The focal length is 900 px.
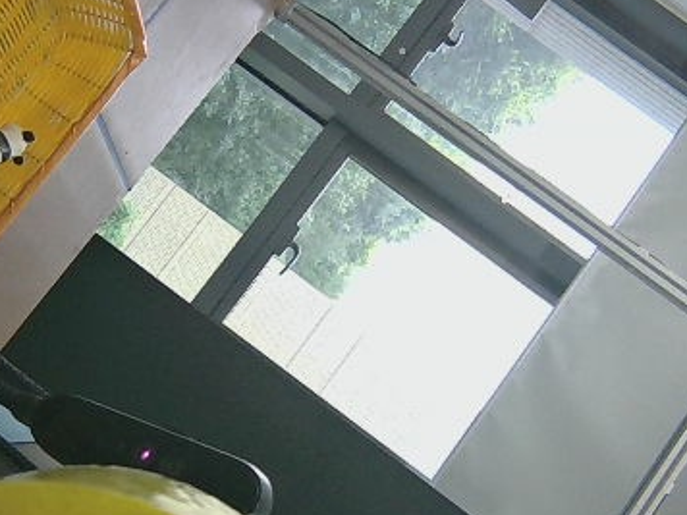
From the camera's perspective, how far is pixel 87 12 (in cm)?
79.5

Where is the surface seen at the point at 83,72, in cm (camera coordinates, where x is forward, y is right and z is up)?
(83.6, -24.3, 17.4)

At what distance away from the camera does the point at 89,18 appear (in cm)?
80.7

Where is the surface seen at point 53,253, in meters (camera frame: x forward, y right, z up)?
(1.263, -0.416, 0.006)

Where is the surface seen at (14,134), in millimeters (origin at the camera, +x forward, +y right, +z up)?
(772, -287, 108)

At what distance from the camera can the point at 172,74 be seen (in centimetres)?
123.3

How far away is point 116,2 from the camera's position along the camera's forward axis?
0.768 meters

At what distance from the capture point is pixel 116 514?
10.3 cm

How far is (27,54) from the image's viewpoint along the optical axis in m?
0.792

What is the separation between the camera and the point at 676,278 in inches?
61.03

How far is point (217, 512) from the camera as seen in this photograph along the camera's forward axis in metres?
0.118

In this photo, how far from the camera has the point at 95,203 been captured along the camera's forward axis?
1294 mm
